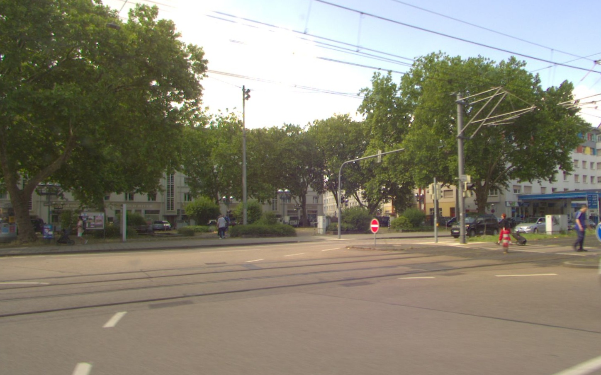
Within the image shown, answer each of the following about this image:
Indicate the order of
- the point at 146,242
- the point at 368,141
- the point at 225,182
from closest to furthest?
the point at 146,242, the point at 225,182, the point at 368,141

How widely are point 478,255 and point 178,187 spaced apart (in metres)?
73.8

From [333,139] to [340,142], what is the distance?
17.2 ft

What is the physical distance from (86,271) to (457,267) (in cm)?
1020

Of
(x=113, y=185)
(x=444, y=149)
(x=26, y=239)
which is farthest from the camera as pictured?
(x=444, y=149)

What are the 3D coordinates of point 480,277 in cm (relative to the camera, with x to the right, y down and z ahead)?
(412, 199, 891)

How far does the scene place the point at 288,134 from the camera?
70.6 meters

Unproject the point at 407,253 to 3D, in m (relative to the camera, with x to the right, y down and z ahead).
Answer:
(4.20, 2.49, 15.64)

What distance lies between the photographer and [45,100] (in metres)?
24.2

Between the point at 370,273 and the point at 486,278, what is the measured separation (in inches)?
108

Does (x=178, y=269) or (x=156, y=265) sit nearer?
(x=178, y=269)

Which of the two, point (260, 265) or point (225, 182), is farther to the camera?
point (225, 182)

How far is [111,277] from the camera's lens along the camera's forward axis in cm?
1013

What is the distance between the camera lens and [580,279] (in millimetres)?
8643

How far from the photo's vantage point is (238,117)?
6580 centimetres

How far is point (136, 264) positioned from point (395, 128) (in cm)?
4771

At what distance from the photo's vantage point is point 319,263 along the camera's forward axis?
12.5 meters

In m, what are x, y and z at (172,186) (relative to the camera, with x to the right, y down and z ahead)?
(-24.34, -0.13, 81.09)

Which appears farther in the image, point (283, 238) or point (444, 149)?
point (444, 149)

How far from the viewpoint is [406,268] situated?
10.7m

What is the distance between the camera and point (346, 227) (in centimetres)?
3628

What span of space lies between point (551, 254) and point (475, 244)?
5.12 metres

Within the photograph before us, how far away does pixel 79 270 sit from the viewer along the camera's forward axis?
11884 millimetres
